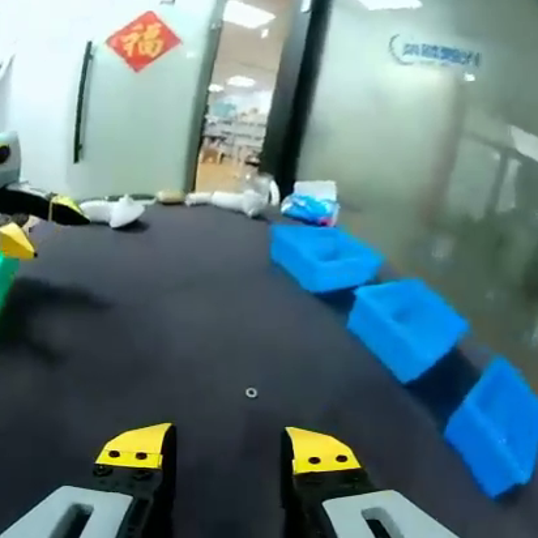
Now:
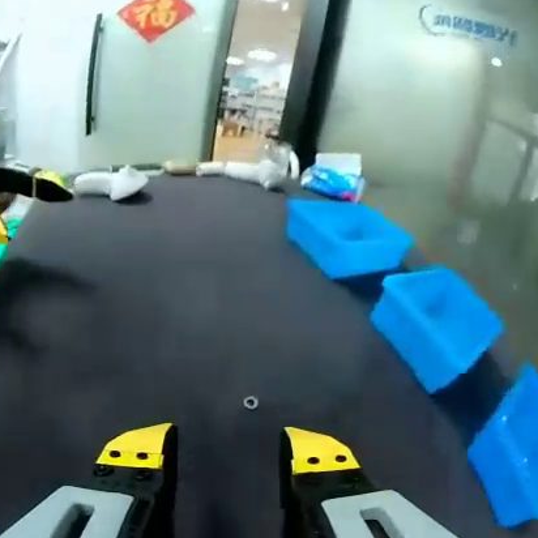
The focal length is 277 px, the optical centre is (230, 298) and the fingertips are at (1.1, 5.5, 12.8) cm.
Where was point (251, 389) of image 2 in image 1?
[249, 385]
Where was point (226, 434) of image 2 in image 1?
[225, 433]
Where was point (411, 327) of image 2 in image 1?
[384, 330]
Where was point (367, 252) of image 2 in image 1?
[342, 270]
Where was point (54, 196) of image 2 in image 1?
[70, 220]
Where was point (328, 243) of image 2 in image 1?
[307, 263]
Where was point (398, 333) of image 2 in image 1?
[372, 336]
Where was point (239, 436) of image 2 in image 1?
[238, 436]
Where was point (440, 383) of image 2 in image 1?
[412, 375]
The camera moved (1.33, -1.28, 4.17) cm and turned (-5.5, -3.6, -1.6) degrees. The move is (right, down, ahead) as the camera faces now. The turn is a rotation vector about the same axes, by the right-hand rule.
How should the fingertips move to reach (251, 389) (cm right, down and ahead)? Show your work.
Same point in image 1: (249, 385)
Lens distortion: small
With the camera's turn undone = (249, 385) rotated by (5.5, 3.6, 1.6) degrees = (264, 358)
Shift in y = 358 - 389 = -31 px
Pixels from centre = 358 - 298 = 60 px
Depth = (focal length * move down - pixels from centre * move ahead) / shift = (277 * (-1.28) - 60 * 4.17) / (-31) = (-354.56 - 250.2) / (-31) = -604.76 / (-31) = 19.5 cm
Right of the camera: about 1.6 cm
Down from the camera: about 6.7 cm
From the fingertips = (right, down, depth) - fingertips = (1.6, 6.7, 19.5) - (1.1, 5.5, 12.8) = (0.5, 1.2, 6.7) cm
Is that point where the fingertips would close? no
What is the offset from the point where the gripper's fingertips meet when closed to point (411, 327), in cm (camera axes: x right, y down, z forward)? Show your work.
Same point in image 1: (384, 330)
Lens distortion: significant, but it mostly cancels in the depth
With the camera's turn undone = (384, 330) rotated by (5.5, 3.6, 1.6) degrees = (406, 309)
Shift in y = 309 - 327 = -18 px
Pixels from centre = 309 - 298 = 11 px
Depth = (focal length * move down - pixels from centre * move ahead) / shift = (277 * (-1.28) - 11 * 4.17) / (-18) = (-354.56 - 45.87) / (-18) = -400.43 / (-18) = 22.2 cm
Right of the camera: about 17.3 cm
Down from the camera: about 2.8 cm
From the fingertips = (right, down, depth) - fingertips = (17.3, 2.8, 22.2) - (1.1, 5.5, 12.8) = (16.2, -2.7, 9.4) cm
Is that point where the fingertips would close? no
